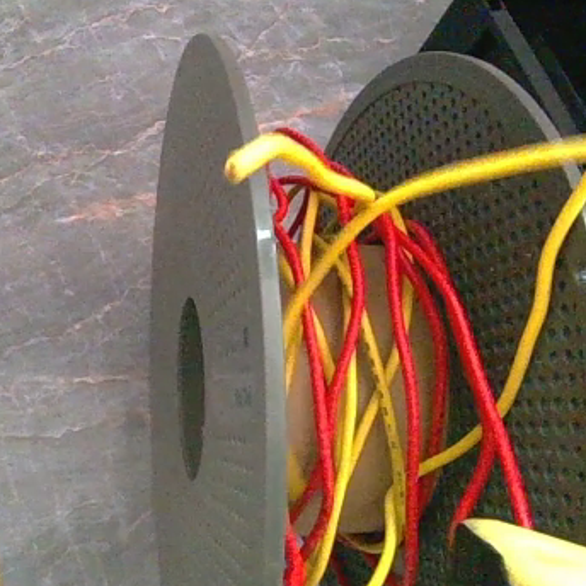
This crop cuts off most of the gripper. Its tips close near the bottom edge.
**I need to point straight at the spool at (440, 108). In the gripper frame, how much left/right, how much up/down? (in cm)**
It's 5.8 cm to the right and 4.3 cm up.

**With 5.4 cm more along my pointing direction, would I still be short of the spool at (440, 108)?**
Yep.

